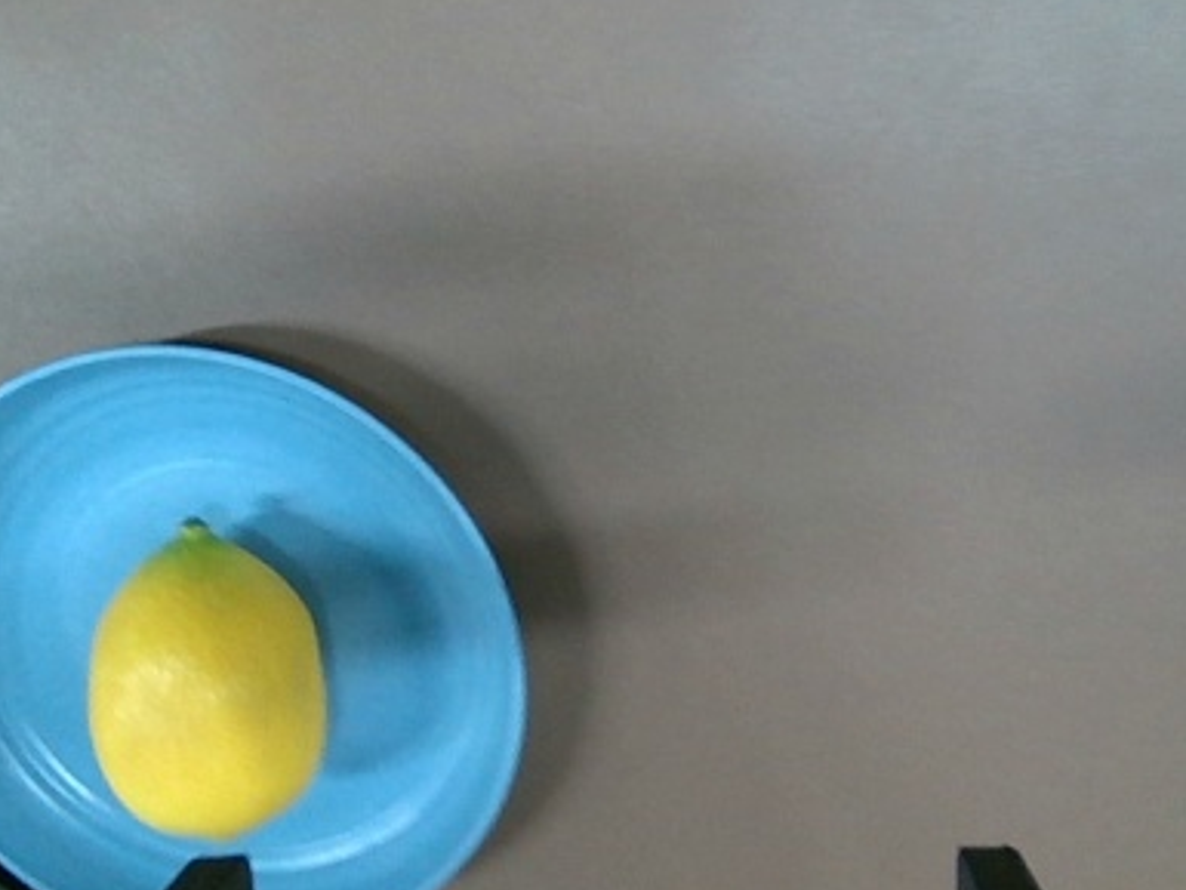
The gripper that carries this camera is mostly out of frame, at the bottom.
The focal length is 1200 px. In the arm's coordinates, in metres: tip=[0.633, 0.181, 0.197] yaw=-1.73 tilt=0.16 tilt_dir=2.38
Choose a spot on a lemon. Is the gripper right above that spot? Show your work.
Lemon: pixel (204, 706)
Where the gripper would land: (704, 471)
Error right in the image: about -0.129 m
Error up in the image: about -0.048 m
Image right, in the arm's axes = (cos(yaw), sin(yaw)) = (cos(-1.73), sin(-1.73)) = (-0.159, -0.987)
Image up, in the arm's axes = (-sin(yaw), cos(yaw)) = (0.987, -0.159)
Move = error right * image right + error up * image up = -0.129 * (-0.159, -0.987) + (-0.048) * (0.987, -0.159) = (-0.027, 0.135) m
Target = tip + move = (0.633, 0.181) + (-0.027, 0.135) = (0.606, 0.316) m
Length of the move = sqrt((-0.027)^2 + 0.135^2) = 0.138 m
Lined up (within 0.02 m)? 0.138 >= 0.02, so no
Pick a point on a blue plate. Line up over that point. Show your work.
Blue plate: pixel (69, 475)
Where the gripper would land: (704, 471)
Error right in the image: about -0.191 m
Error up in the image: about 0.000 m
Image right, in the arm's axes = (cos(yaw), sin(yaw)) = (cos(-1.73), sin(-1.73)) = (-0.159, -0.987)
Image up, in the arm's axes = (-sin(yaw), cos(yaw)) = (0.987, -0.159)
Move = error right * image right + error up * image up = -0.191 * (-0.159, -0.987) + 0.000 * (0.987, -0.159) = (0.030, 0.189) m
Target = tip + move = (0.633, 0.181) + (0.030, 0.189) = (0.663, 0.370) m
Length of the move = sqrt(0.030^2 + 0.189^2) = 0.191 m
Lined up before the move (within 0.02 m)? 0.191 >= 0.02, so no
